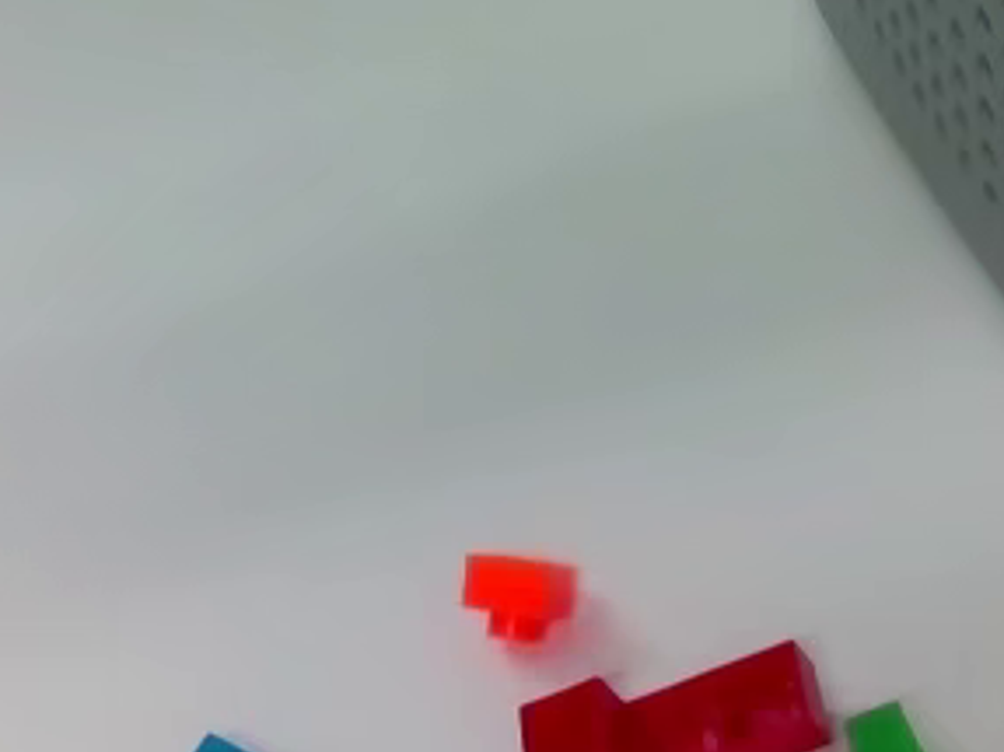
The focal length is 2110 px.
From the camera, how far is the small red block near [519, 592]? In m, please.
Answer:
0.371 m
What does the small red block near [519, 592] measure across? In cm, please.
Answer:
2.1 cm
